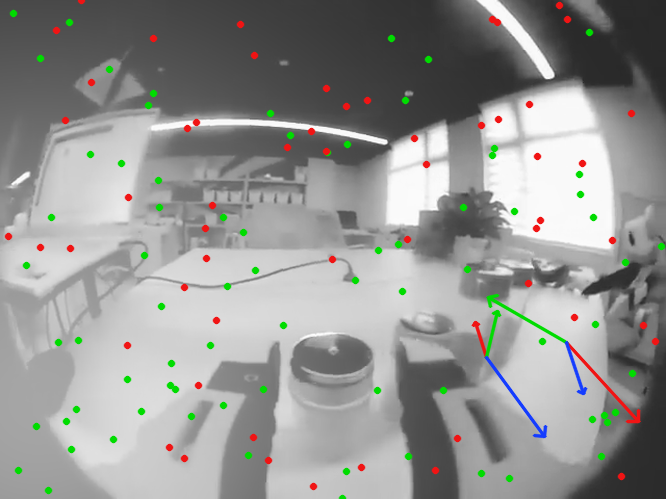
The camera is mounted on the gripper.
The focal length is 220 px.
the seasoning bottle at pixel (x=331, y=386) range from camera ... 3.3 inches
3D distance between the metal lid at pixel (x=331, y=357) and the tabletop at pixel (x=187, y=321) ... 11.0 inches
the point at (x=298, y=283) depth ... 20.6 inches
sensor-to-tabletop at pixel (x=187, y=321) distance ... 10.1 inches
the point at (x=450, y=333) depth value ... 4.9 inches
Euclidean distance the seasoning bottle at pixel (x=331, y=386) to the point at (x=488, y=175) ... 118.9 inches
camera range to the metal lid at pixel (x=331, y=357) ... 3.8 inches
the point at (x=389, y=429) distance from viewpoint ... 4.9 inches
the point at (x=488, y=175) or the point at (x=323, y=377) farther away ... the point at (x=488, y=175)
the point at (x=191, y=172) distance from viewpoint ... 160.8 inches
